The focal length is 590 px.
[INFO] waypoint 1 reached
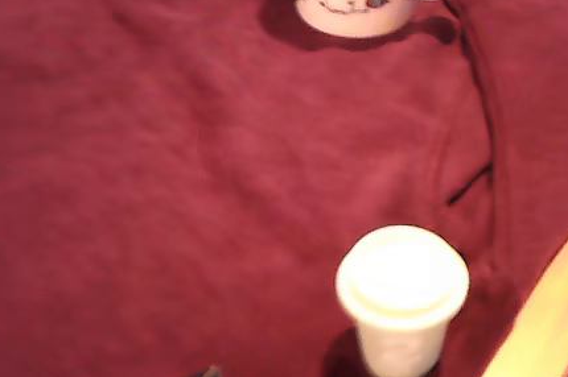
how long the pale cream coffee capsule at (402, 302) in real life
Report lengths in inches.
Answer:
1.9 in.
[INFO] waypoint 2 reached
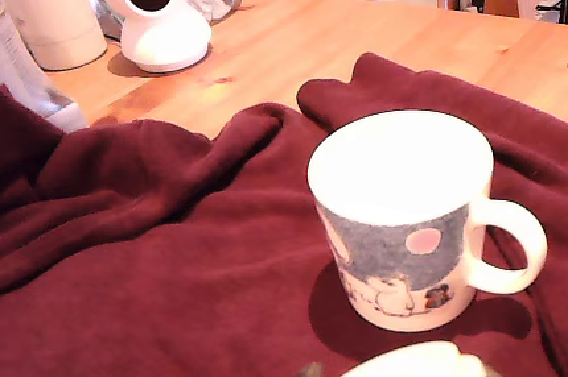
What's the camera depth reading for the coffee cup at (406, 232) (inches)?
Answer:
9.6 in.
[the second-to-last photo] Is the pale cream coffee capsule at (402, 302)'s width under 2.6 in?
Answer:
Yep.
